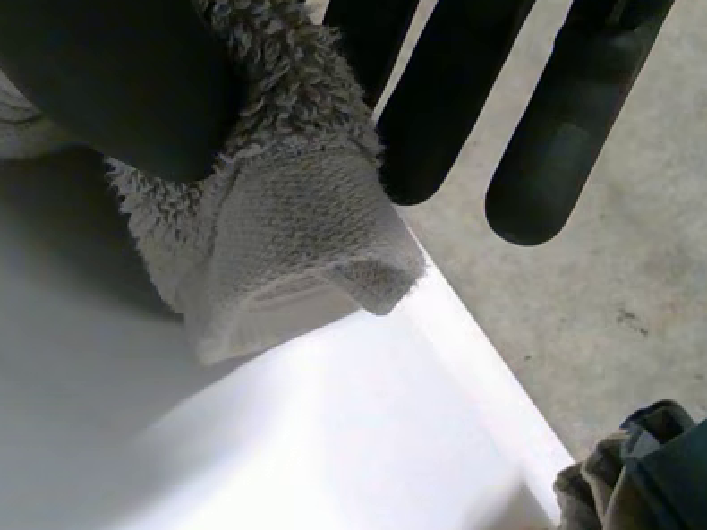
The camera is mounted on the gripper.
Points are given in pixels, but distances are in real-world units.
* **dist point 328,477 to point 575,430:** 41.3 cm
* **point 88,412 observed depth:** 19.0 cm
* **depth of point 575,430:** 62.7 cm
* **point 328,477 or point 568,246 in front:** Point 328,477
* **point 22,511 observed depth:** 15.7 cm
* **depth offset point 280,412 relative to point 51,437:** 9.4 cm
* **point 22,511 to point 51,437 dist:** 2.1 cm
